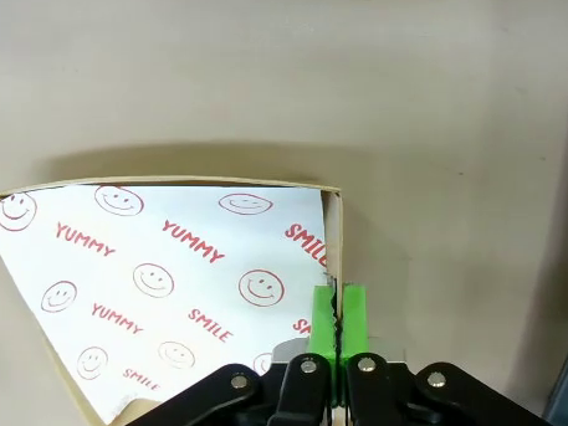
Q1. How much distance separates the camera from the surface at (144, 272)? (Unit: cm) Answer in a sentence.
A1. The estimated depth of the surface at (144, 272) from the camera is 17.2 centimetres.

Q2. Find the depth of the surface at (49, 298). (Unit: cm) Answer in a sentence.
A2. The depth of the surface at (49, 298) is 16.5 centimetres.

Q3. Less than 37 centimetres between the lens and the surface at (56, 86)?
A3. yes

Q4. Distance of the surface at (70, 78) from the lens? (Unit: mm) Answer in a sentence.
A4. From where the picture was taken, the surface at (70, 78) is about 153 millimetres away.

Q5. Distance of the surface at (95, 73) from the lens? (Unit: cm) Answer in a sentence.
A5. The camera is separated from the surface at (95, 73) by 15.0 centimetres.

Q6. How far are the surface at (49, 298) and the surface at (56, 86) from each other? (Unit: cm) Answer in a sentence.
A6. The distance of the surface at (49, 298) from the surface at (56, 86) is about 8.4 centimetres.

